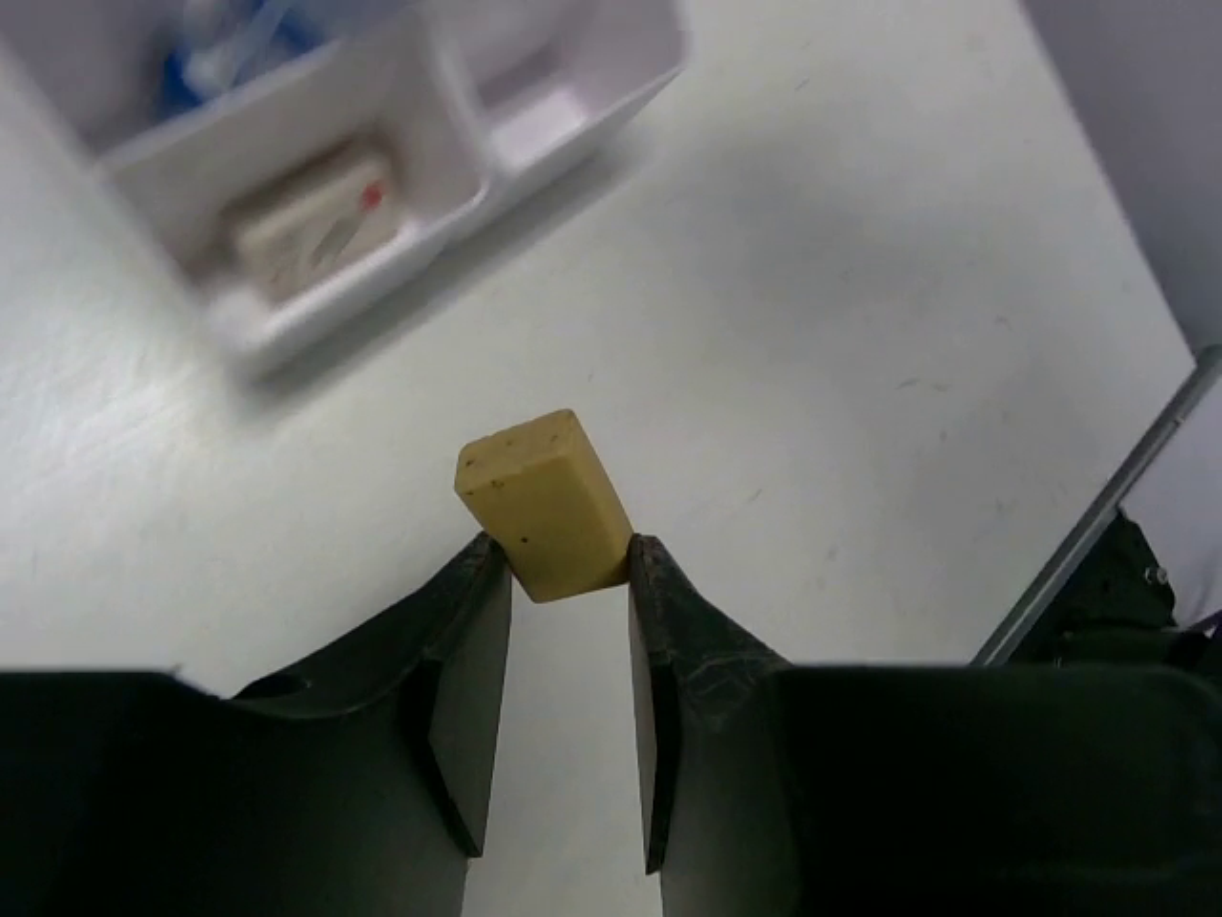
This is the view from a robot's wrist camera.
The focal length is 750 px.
[request] The tan eraser block near (x=543, y=501) — how wide is it in reality?
A) 65 mm
B) 23 mm
C) 39 mm
[reply] B
[request] How far does the camera sit from the white eraser near (x=316, y=222)?
A) 117 mm
B) 56 mm
C) 513 mm
D) 245 mm
[reply] D
[request] I'd like the distance from the camera to the tan eraser block near (x=543, y=501).
A) 129 mm
B) 55 mm
C) 84 mm
D) 199 mm
[reply] A
